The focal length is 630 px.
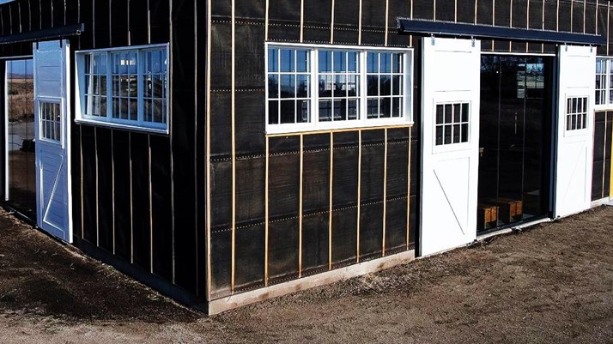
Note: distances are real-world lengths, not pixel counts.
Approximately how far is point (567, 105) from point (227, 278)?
730 centimetres

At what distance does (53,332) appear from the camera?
19.3 feet

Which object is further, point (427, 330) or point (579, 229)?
point (579, 229)

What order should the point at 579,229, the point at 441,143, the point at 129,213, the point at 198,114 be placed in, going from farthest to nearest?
the point at 579,229 → the point at 441,143 → the point at 129,213 → the point at 198,114

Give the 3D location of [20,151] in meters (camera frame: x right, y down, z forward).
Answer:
(-5.45, -0.37, 11.40)

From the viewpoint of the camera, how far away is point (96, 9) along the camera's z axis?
7.67 meters

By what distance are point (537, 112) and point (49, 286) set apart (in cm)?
805

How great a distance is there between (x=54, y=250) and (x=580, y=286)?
22.1 ft

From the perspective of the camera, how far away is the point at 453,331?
6.55 m

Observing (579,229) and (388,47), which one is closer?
(388,47)

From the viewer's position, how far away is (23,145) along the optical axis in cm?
1135

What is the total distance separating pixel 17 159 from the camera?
37.2 ft

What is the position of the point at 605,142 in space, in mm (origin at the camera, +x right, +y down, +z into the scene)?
(5412, -585, 12591)

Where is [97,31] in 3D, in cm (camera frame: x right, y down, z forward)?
(-268, -181, 772)

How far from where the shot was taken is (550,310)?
23.9ft

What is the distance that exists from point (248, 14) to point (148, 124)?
179cm

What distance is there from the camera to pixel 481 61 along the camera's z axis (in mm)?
9431

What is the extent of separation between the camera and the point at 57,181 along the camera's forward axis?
8.87 metres

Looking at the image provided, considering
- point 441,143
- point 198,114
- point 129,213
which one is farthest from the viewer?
point 441,143

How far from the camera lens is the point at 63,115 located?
8448 mm

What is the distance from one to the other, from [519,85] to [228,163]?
19.3ft

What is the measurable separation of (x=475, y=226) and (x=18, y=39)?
7602 mm

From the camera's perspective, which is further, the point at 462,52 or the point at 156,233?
the point at 462,52
